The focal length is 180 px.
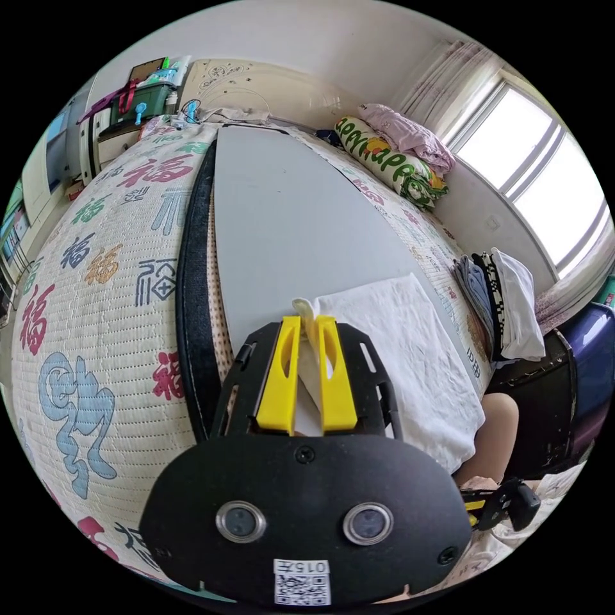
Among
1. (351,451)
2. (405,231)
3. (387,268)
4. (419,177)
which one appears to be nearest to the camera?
(351,451)

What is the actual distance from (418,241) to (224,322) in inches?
31.41

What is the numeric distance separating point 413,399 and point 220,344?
303mm

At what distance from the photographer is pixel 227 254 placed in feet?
0.825

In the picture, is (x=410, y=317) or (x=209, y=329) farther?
(x=410, y=317)

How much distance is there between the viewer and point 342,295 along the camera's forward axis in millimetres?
298

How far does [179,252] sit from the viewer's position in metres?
0.235

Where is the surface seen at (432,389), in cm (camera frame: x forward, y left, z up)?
(27.6, -23.3, -14.3)

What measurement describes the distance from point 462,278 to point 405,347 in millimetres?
695

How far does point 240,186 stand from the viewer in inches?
13.96

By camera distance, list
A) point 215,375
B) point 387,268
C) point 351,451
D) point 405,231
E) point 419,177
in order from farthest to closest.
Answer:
point 419,177
point 405,231
point 387,268
point 215,375
point 351,451

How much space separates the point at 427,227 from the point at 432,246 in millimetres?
374

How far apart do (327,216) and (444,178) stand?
68.00 inches

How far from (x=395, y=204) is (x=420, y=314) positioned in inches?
33.91

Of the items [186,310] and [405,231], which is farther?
[405,231]

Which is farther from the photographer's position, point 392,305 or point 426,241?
point 426,241

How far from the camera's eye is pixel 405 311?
34.0cm

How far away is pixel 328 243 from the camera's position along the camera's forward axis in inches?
14.01

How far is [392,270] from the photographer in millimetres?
405

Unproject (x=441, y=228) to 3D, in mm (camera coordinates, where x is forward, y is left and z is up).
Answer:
(1226, -1162, 754)

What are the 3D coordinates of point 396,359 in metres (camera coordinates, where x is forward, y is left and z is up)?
(0.275, -0.147, -0.076)

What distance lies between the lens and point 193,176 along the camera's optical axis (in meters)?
0.346

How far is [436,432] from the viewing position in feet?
0.771
